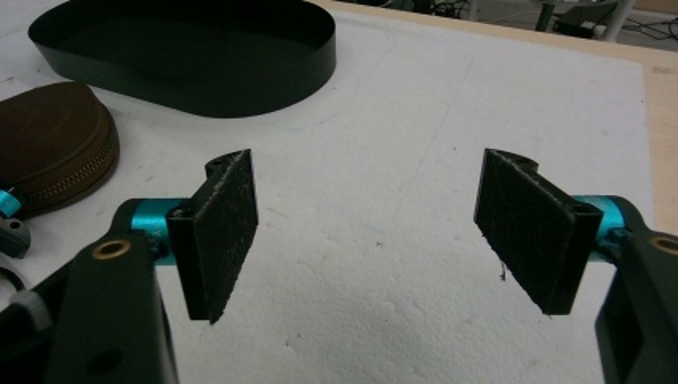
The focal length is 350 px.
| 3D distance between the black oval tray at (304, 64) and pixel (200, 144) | 9 centimeters. |
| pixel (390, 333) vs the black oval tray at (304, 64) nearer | Pixel (390, 333). |
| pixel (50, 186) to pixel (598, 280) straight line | 28 centimeters. |
